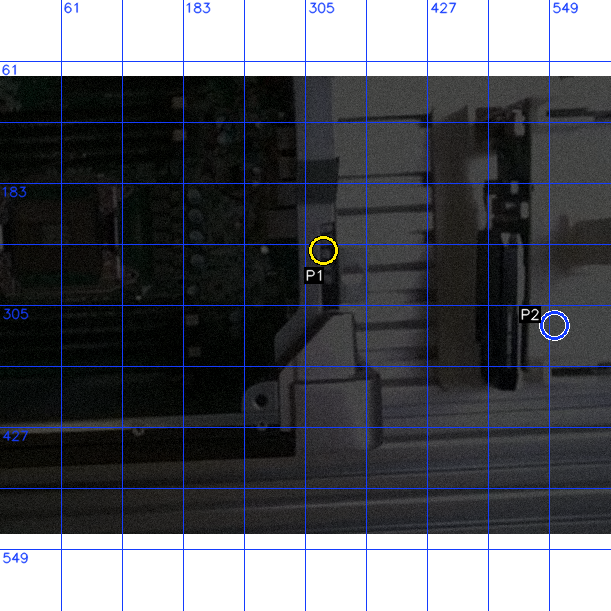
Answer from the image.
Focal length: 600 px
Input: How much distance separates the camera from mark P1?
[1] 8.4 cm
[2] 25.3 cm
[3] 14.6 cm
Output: 2
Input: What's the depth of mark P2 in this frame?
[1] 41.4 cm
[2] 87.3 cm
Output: 1
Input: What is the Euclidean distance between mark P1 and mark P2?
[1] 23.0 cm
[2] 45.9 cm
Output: 1
